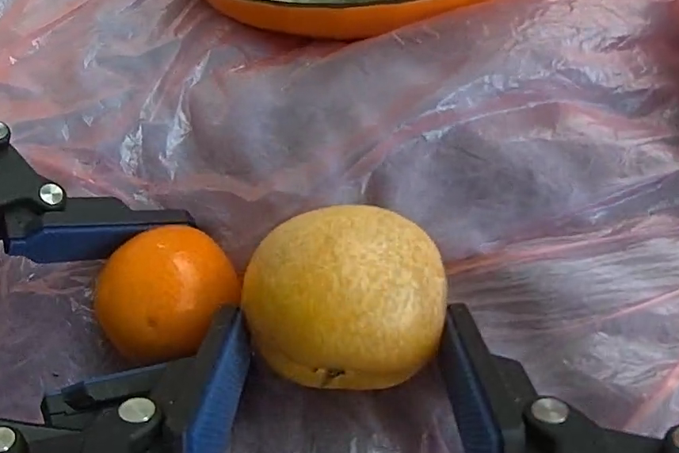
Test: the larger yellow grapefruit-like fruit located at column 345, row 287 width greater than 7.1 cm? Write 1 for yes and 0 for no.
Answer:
0
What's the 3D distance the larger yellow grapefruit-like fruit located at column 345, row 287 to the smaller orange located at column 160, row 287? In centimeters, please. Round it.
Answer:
approx. 5 cm
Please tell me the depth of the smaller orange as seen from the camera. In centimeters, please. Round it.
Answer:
approx. 11 cm
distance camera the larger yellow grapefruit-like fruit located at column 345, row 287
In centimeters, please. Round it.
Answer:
approx. 10 cm
